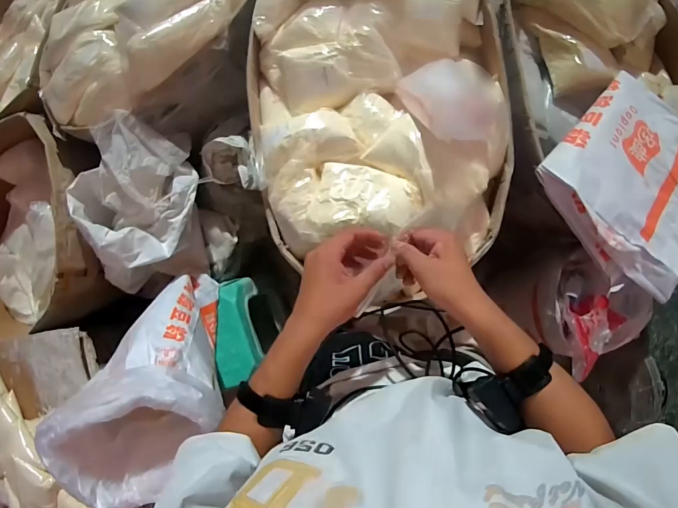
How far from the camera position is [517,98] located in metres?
0.773

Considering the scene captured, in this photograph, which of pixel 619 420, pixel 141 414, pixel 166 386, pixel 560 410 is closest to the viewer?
pixel 560 410

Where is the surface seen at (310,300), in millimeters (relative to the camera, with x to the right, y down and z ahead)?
(-32, 51, 458)

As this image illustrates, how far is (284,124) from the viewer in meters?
0.764

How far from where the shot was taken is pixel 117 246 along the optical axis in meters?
0.861

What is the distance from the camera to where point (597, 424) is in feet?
1.186

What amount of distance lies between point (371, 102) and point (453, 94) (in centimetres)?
17.5

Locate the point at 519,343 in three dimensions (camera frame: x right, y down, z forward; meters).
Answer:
(0.199, 0.097, 0.415)

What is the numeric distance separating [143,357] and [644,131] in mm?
1145

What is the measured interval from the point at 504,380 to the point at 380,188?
42.5 centimetres

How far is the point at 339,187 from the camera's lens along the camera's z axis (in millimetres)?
750

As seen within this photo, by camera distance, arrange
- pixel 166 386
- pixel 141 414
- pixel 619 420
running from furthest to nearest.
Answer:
pixel 619 420
pixel 141 414
pixel 166 386

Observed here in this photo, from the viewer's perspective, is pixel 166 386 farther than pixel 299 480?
Yes

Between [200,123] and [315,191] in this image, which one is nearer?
[315,191]

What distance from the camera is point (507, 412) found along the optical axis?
1.338 feet

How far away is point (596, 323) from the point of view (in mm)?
758

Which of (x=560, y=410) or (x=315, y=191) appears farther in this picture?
(x=315, y=191)

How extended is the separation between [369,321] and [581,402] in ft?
2.006

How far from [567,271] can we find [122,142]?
108.3 centimetres

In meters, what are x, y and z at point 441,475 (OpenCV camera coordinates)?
(0.075, 0.170, 0.275)

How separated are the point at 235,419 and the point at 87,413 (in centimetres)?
35.0

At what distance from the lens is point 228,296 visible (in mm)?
1092

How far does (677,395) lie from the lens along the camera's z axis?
4.180 ft
